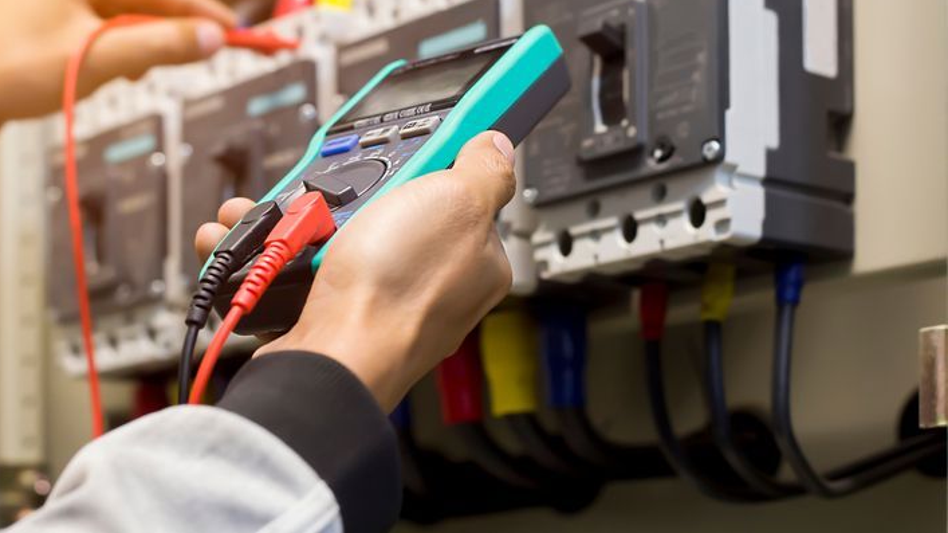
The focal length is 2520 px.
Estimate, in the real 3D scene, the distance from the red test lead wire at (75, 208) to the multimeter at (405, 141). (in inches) around 14.4 inches
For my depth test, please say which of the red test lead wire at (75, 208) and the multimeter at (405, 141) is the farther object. the red test lead wire
